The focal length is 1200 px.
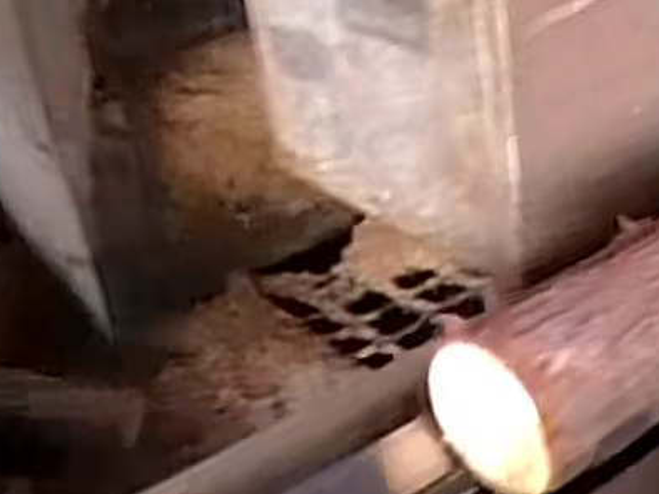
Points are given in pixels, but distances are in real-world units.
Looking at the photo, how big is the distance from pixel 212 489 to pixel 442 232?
1.585ft

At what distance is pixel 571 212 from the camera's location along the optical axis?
1028mm

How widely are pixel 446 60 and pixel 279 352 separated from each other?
168.0cm

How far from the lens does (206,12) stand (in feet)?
8.429

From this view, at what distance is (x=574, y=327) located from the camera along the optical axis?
25.55 inches

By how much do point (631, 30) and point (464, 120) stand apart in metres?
0.162

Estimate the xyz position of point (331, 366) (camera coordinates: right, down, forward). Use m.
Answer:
(0.005, 0.256, 2.606)

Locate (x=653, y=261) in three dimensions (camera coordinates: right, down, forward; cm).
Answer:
(19.2, 0.8, 69.9)

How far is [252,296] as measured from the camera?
9.215ft

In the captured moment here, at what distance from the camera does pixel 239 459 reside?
2.512 feet

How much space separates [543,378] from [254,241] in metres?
2.374

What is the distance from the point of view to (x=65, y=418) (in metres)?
2.408

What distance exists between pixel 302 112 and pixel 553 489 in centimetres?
71.8

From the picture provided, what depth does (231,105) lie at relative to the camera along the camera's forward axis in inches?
110.54

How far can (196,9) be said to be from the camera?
8.281ft

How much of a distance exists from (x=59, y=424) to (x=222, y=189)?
739 mm

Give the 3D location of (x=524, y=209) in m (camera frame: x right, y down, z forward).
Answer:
(0.165, -0.032, 1.012)

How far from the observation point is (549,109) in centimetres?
99.7
